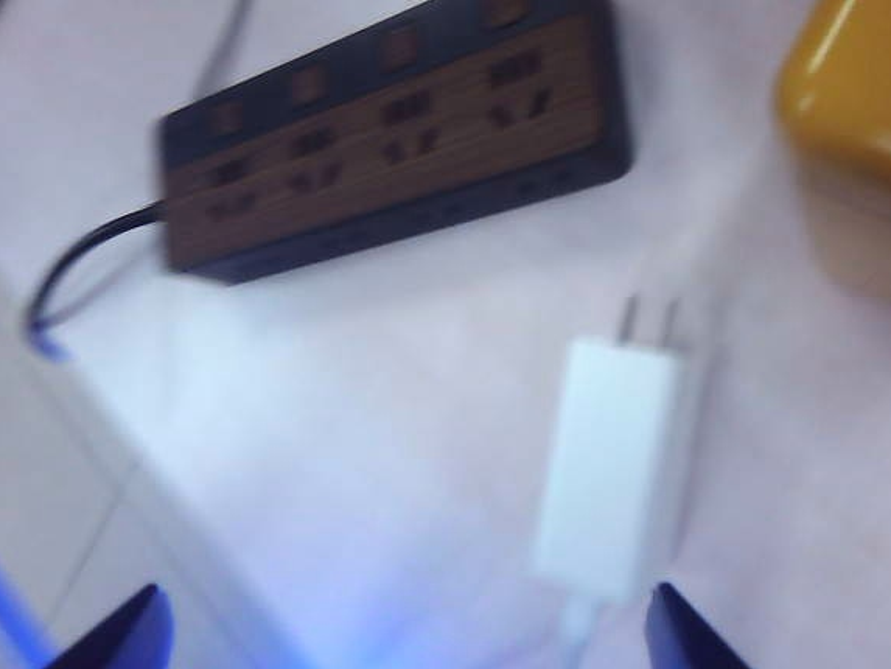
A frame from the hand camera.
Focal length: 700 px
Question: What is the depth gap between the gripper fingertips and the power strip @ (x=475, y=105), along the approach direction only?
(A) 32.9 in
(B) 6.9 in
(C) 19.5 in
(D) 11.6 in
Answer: (B) 6.9 in

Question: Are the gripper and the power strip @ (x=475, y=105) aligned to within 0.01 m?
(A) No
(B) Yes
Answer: (A) No

